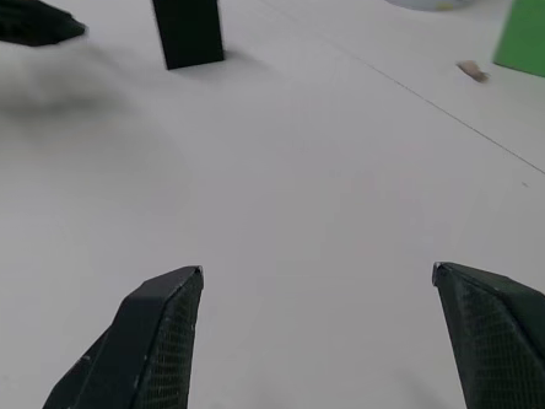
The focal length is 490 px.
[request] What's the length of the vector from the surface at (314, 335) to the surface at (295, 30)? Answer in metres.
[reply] 0.278 m
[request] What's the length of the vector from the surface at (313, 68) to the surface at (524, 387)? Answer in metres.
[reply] 0.305 m
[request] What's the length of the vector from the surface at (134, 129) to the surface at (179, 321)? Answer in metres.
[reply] 0.237 m
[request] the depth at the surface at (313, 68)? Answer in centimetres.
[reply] 34.6 cm
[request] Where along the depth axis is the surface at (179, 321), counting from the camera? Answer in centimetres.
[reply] 7.9 cm
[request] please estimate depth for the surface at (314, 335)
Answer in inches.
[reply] 7.0 in
